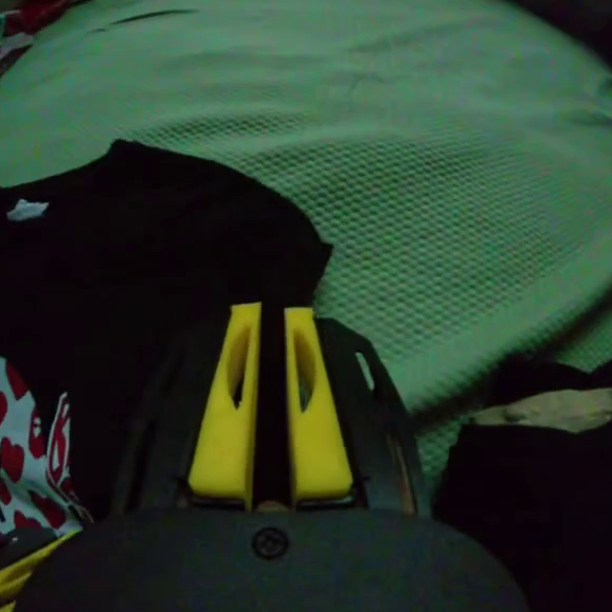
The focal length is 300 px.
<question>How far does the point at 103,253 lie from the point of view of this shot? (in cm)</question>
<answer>20.7 centimeters.</answer>
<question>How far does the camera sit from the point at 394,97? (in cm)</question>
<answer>26.8 centimeters.</answer>
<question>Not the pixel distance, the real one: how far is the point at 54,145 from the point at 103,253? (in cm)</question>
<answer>20.8 centimeters.</answer>
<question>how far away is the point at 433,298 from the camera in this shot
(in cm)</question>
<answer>20.7 centimeters.</answer>
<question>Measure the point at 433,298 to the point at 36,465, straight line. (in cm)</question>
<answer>34.1 centimeters.</answer>
